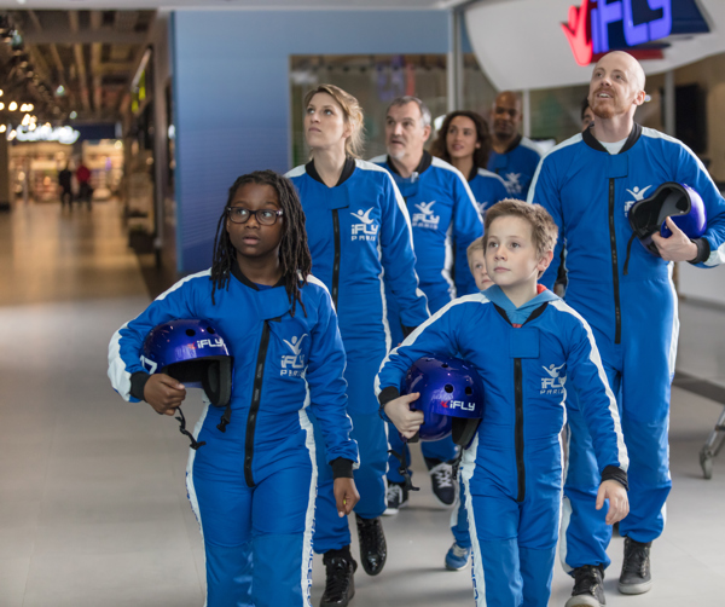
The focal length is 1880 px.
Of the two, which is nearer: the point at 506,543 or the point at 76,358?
the point at 506,543

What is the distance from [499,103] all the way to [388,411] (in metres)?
6.13

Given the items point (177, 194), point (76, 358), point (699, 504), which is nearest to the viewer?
point (699, 504)

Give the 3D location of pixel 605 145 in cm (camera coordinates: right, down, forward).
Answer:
(88, -57, 677)

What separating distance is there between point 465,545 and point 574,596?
673 mm

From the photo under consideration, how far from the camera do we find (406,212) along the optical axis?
745 cm

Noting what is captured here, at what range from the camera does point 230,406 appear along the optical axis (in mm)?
5043

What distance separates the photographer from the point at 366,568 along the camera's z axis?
7039 mm

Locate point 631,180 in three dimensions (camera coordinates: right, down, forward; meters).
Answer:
(0.95, -0.43, 6.67)

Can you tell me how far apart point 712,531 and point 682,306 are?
526 inches

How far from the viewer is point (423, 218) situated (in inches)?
341

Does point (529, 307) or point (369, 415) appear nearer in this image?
point (529, 307)

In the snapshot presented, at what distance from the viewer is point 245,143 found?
24.8 m

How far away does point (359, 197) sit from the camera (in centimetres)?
714

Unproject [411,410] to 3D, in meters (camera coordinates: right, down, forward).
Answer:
(0.13, 0.29, 5.02)

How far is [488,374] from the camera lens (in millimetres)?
5219

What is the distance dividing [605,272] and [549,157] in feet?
1.85

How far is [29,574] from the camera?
23.6 ft

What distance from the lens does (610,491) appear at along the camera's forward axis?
4.83 metres

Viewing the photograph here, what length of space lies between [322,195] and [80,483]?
2.95m

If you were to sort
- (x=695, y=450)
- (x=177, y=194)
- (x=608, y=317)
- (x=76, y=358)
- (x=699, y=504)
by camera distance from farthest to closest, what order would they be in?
(x=177, y=194) > (x=76, y=358) > (x=695, y=450) > (x=699, y=504) > (x=608, y=317)

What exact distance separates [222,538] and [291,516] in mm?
207
